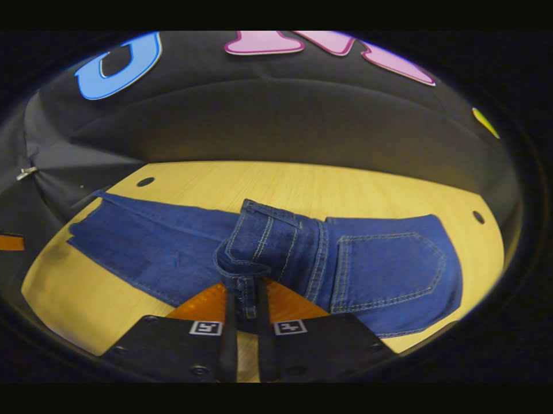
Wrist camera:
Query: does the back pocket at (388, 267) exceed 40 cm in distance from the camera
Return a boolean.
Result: False
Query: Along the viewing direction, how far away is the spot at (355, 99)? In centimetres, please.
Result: 25.6 cm.
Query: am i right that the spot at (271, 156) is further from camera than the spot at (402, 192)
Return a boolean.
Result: True
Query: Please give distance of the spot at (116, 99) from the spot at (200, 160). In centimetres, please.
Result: 33.9 cm.
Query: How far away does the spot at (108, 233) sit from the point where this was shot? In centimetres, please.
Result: 23.2 cm.
